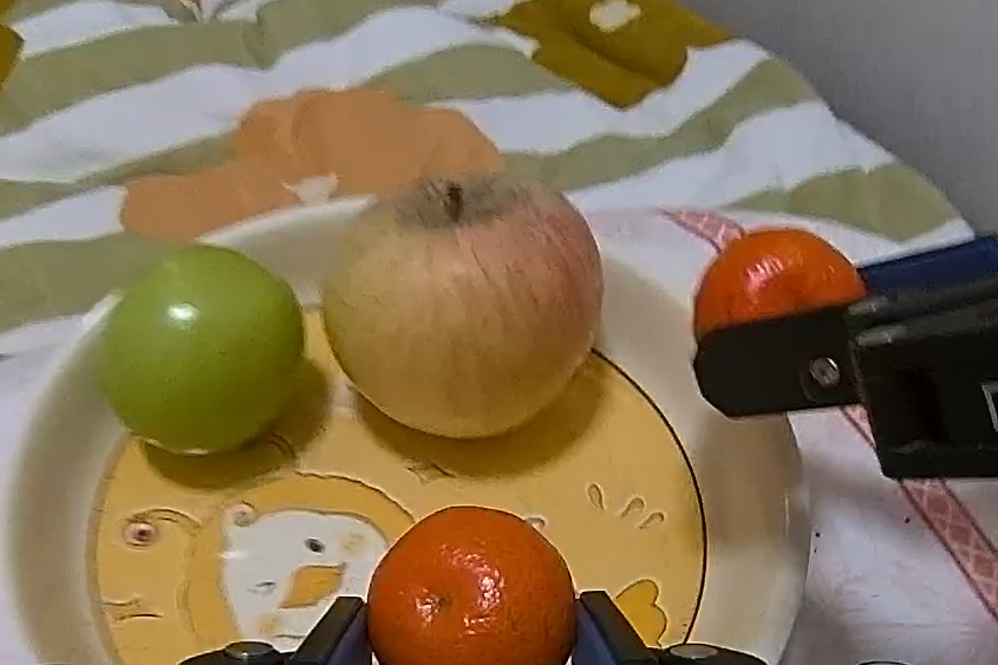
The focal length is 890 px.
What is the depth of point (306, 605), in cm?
21.1
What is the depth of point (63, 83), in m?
0.659
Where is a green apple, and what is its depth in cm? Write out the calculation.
Pixel: (202, 351)
Edge pixels: (144, 439), (260, 264)
Size in pixels = sqrt((260 - 144)^2 + (439 - 264)^2) = 210 px
Real size ≈ 5.5 cm
Distance = focal length * real size / size in pixels = 890 * 5.5 / 210 = 23.3 cm
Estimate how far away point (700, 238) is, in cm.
31.5
